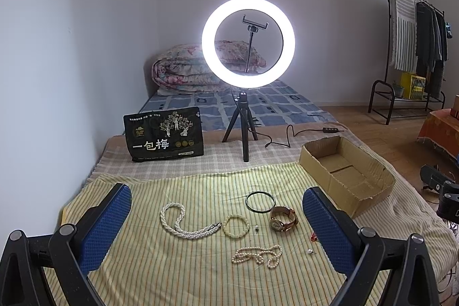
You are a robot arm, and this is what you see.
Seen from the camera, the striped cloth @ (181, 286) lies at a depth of 27 centimeters.
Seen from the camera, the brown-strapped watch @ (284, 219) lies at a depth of 40 centimeters.
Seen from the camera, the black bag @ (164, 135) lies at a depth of 61 centimeters.
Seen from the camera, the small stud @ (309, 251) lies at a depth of 31 centimeters.
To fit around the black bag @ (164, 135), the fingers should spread 15 centimeters.
